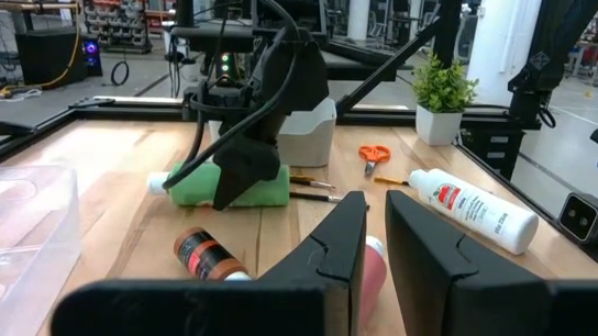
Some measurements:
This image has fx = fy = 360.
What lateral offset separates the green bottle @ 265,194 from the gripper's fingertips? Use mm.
101 mm left
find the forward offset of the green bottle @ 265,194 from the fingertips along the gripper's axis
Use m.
0.266 m
